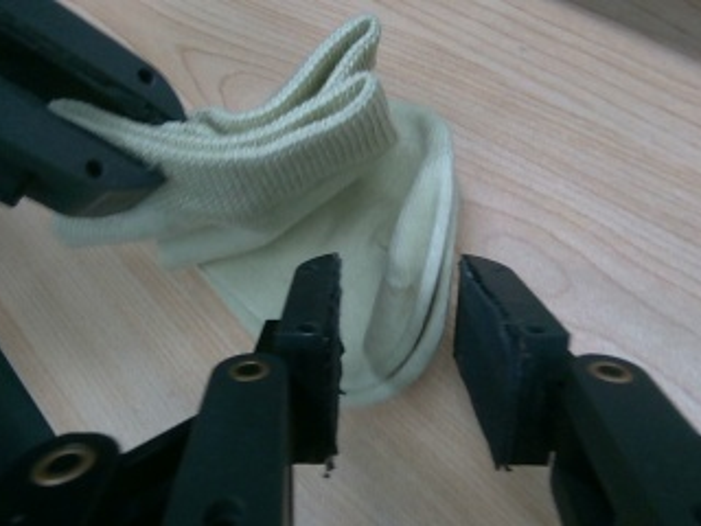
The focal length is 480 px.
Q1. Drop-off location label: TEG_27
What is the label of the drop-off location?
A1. The drop-off location label is TEG_27.

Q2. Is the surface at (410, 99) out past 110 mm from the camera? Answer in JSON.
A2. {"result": true}

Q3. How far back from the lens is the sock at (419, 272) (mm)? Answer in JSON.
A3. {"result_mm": 96}

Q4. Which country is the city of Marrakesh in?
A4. Marrakesh is in Morocco.

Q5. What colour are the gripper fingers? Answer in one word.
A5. Black

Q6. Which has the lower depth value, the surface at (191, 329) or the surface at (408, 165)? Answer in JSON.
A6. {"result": "surface at (408, 165)"}

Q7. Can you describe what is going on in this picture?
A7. A pale, soft fabric item with a ribbed edge lies partly on a light wood-grain surface. A black gripper at the upper left is holding its ribbed end. Two more black gripper fingers reach in from the bottom, open on either side of the lower part of the fabric.

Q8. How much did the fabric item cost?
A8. Can't tell from the photo.

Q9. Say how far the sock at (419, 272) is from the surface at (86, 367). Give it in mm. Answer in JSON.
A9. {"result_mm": 123}

